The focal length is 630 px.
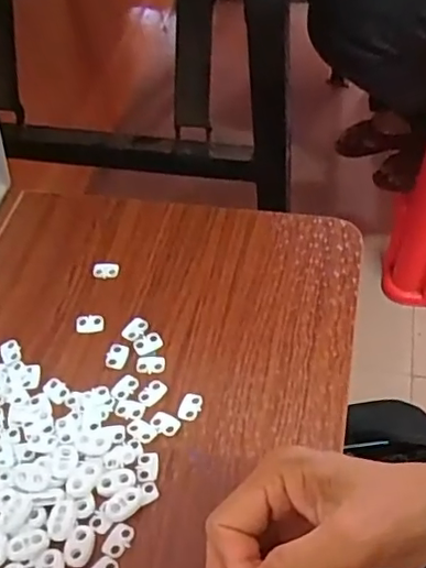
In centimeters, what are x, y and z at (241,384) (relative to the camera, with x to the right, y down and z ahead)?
(1.9, 6.7, 41.6)

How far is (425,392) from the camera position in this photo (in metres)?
0.969

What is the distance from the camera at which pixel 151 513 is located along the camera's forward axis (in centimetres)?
36.3

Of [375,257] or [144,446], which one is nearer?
[144,446]

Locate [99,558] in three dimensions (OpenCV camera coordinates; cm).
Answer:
(-6.3, 15.3, 34.7)

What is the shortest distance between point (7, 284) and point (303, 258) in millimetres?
223

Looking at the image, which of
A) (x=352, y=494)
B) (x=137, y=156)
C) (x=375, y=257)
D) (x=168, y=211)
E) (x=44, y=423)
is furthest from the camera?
(x=375, y=257)

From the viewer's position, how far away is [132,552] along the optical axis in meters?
0.350

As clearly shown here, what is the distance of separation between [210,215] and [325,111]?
43.85 inches

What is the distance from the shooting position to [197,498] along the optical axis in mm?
368

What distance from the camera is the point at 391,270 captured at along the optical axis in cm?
111.0

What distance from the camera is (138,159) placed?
2.089 ft

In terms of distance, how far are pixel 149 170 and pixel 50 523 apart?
0.378m

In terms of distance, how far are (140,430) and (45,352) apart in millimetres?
95

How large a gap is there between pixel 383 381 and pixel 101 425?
67.4cm

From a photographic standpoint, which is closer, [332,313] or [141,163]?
[332,313]

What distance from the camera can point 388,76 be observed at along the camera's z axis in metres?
0.837

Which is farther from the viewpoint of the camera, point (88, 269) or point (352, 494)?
point (88, 269)

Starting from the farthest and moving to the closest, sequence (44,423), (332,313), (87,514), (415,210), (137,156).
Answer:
(415,210) > (137,156) > (332,313) > (44,423) > (87,514)

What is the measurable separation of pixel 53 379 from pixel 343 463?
0.738 ft

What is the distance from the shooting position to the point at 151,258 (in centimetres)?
49.8

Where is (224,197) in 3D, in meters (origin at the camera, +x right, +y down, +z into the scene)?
(0.013, -0.085, 0.645)

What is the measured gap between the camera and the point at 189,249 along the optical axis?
50.0cm
